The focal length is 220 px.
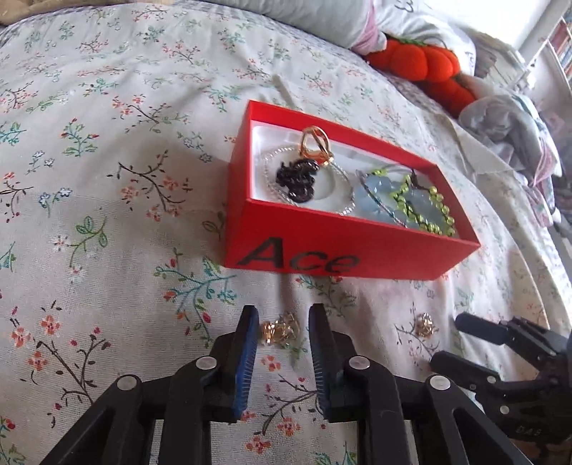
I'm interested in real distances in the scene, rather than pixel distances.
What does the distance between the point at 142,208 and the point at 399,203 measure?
161 millimetres

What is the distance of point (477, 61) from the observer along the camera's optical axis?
0.742 m

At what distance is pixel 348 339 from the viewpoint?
92 mm

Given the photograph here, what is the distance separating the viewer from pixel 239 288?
0.143 meters

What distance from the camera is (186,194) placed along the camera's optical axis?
0.517ft

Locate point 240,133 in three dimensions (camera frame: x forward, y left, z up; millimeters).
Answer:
(153, 29, 67)

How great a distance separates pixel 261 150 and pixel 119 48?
1.148 feet

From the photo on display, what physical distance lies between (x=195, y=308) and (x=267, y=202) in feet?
0.215

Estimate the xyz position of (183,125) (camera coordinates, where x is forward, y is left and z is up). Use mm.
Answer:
(184, 83, 93)

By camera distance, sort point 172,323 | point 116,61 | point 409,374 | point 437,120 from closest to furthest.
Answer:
1. point 172,323
2. point 409,374
3. point 116,61
4. point 437,120

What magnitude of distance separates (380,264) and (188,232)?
0.393 feet

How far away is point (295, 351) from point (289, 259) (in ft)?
0.169

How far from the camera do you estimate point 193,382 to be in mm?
65

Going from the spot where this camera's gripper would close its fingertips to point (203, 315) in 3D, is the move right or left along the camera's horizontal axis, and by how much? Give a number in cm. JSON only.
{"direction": "left", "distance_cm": 4.2}

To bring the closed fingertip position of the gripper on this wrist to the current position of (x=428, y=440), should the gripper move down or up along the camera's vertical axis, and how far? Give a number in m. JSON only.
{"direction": "down", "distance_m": 0.021}

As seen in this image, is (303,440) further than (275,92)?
No

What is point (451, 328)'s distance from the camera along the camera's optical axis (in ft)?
0.606

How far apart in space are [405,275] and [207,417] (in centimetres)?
17.0

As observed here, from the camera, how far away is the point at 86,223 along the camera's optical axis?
116 millimetres

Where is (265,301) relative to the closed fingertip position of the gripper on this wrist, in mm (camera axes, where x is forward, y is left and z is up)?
(15, 12, 1)

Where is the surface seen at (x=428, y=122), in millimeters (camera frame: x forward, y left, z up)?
(490, -320, 269)

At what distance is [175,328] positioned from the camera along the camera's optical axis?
0.376 ft

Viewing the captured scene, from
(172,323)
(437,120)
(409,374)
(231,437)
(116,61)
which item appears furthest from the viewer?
(437,120)

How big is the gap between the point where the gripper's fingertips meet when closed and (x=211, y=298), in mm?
39

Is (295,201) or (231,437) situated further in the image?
(295,201)

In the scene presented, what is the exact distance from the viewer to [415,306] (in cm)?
18.2
